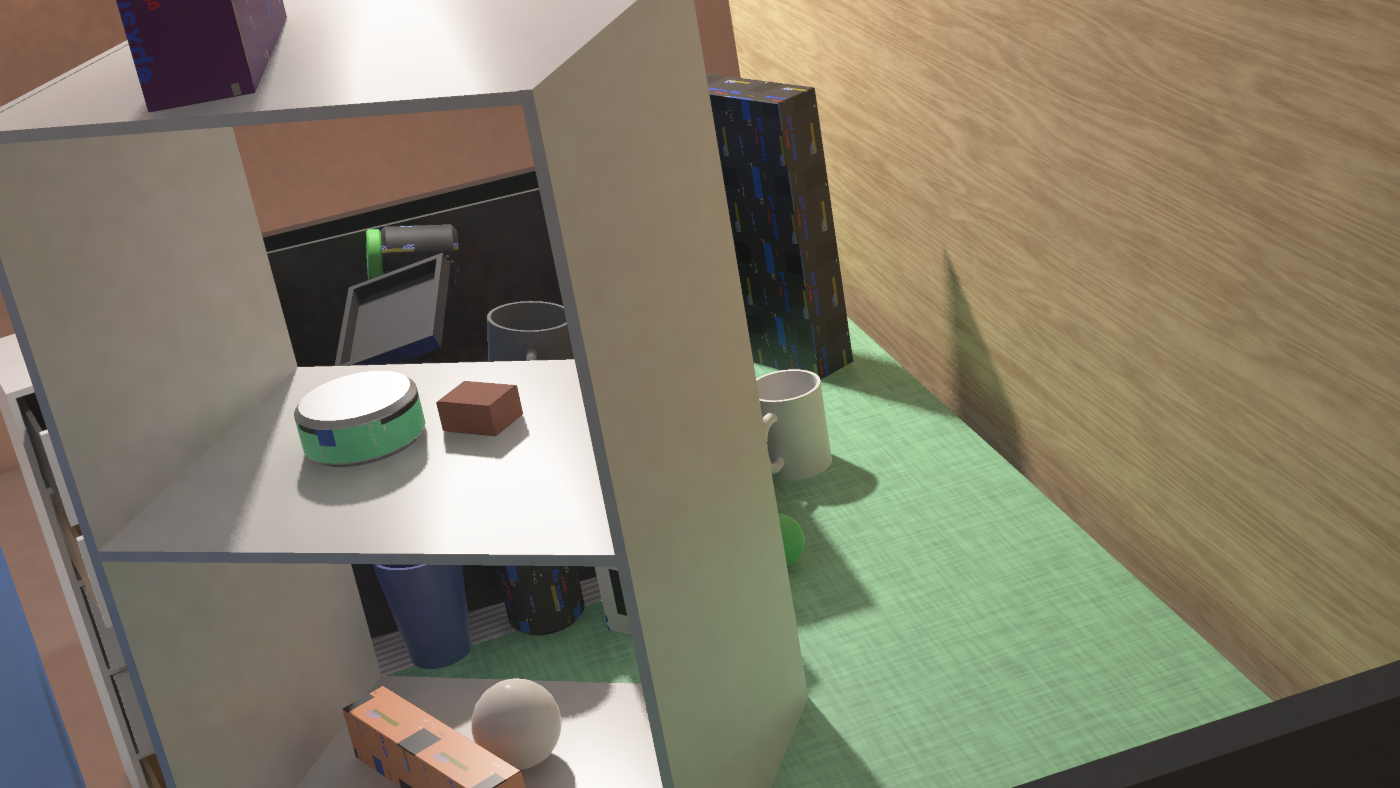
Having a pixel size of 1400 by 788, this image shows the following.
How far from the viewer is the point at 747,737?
1336mm

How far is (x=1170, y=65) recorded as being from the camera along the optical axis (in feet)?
4.422

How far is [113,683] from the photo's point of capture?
304.6cm

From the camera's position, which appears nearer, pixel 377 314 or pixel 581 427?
pixel 581 427

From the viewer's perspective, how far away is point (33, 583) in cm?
398.0

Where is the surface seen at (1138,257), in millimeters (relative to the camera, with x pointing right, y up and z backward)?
(334, 104, -1477)

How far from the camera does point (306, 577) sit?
1489 millimetres

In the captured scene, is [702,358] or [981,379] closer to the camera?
[702,358]

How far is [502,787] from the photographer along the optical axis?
4.437ft

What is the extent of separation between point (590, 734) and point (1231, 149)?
63.3 centimetres

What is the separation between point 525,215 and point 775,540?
2.879 feet

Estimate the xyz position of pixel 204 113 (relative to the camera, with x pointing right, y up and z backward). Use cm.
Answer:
(-27.6, 15.6, -108.1)

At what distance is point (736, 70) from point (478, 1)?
12.923ft

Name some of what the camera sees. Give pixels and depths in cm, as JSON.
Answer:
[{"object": "block", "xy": [479, 408], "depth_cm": 130.2}, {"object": "cup", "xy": [428, 611], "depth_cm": 157.8}]

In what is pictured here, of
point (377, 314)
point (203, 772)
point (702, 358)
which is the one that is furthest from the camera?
point (377, 314)

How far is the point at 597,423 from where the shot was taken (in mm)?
1092

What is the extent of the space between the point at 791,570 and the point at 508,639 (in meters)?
0.248

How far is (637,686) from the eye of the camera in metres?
1.520
